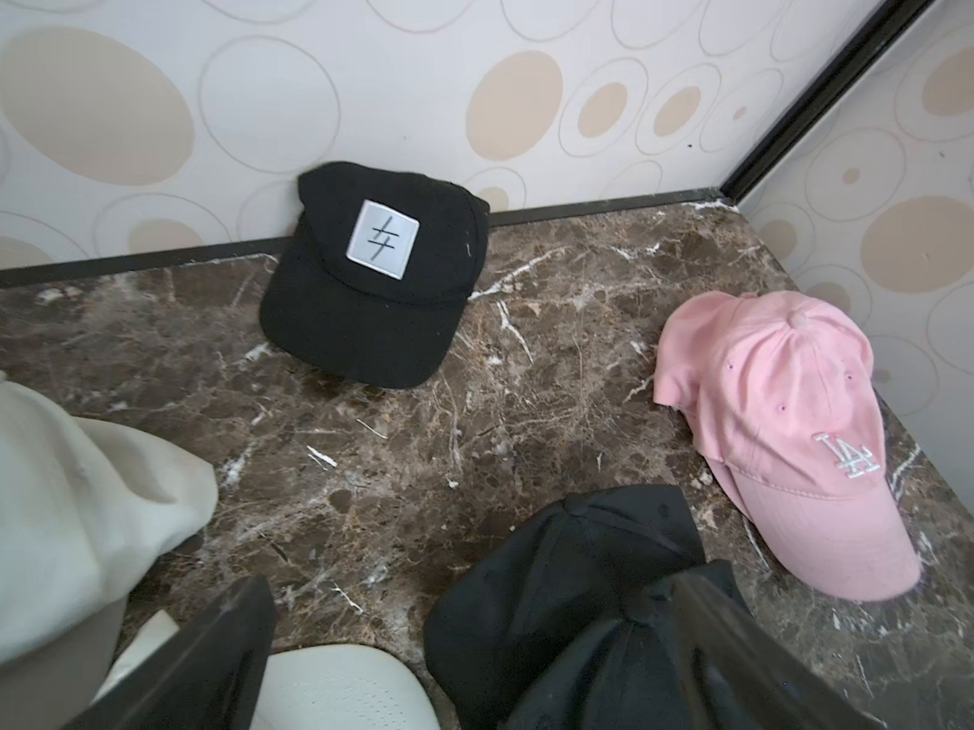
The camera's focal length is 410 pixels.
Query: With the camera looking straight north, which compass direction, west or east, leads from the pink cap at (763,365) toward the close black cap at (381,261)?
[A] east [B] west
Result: B
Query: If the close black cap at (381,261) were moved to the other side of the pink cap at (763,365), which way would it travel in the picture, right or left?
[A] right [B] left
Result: A
